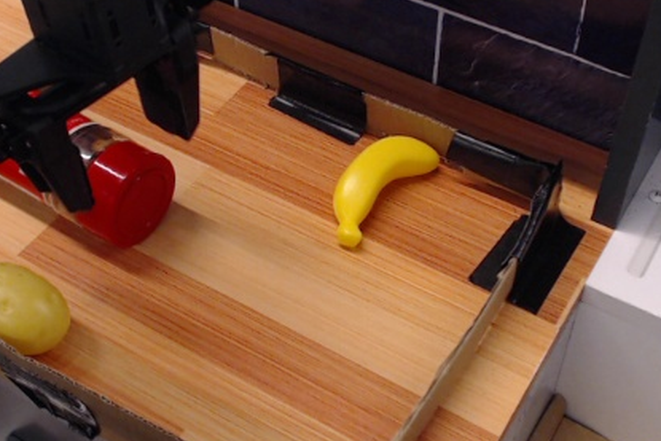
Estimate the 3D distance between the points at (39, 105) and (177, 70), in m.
0.057
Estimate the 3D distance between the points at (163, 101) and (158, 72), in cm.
1.3
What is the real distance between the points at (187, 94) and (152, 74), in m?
0.018
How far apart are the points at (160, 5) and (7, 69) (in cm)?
5.9
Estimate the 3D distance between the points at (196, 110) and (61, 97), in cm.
6.4
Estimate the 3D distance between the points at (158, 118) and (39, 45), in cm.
7.6
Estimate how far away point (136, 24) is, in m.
0.327
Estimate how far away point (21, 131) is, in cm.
34.2
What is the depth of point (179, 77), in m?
0.384
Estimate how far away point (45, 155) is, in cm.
34.5
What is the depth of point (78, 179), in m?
0.363
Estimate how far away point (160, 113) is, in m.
0.411
